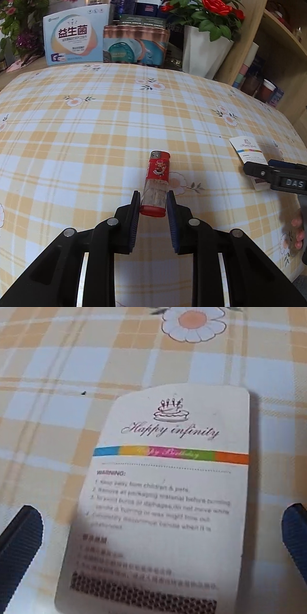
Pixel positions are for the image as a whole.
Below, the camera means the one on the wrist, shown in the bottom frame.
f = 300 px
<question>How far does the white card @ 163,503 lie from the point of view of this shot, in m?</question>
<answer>0.117 meters from the camera.</answer>
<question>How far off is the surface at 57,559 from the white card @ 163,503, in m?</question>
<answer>About 0.058 meters apart.</answer>
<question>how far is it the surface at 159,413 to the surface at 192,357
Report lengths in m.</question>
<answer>Looks like 0.046 meters.</answer>
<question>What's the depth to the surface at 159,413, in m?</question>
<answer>0.133 meters, roughly.</answer>
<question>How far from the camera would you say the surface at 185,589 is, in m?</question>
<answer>Somewhere near 0.103 meters.</answer>
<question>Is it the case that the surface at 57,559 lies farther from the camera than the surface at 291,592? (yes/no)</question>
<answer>Yes.</answer>
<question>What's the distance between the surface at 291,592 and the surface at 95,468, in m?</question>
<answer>Roughly 0.099 meters.</answer>
